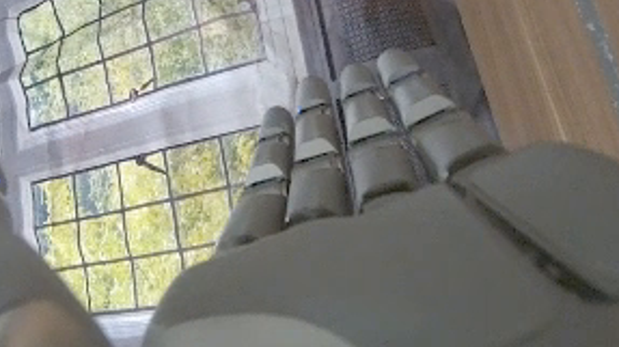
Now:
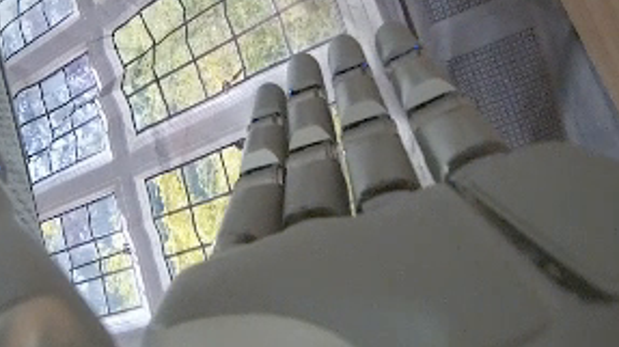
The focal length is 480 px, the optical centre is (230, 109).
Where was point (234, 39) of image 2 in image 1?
[148, 46]
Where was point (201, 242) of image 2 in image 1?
[84, 260]
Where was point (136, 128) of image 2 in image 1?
[30, 124]
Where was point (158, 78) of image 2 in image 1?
[61, 74]
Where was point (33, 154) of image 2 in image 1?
out of view
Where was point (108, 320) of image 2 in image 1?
out of view
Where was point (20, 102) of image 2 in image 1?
out of view
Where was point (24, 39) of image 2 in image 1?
out of view
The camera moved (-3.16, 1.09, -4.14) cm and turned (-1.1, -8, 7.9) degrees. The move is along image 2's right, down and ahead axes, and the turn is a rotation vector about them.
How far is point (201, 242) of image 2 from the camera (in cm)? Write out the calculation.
Match in image 1: (84, 260)
Lens distortion: small, but non-square pixels can throw off triangulation
Depth ≈ 65.7 cm
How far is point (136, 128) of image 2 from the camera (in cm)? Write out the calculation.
Match in image 1: (30, 124)
Lens distortion: small
Corrected for the turn = (30, 124) rotated by (1.1, 8, -7.9) degrees = (108, 136)
Shift in x = 108 - 136 = -28 px
Pixels from centre = 108 - 230 = -122 px
Depth = (focal length × move right - pixels from centre × move ahead) / shift = (480 × (-3.16) - (-122) × (-4.14)) / (-28) = (-1516.8 - 505.08) / (-28) = -2021.88 / (-28) = 72.2 cm
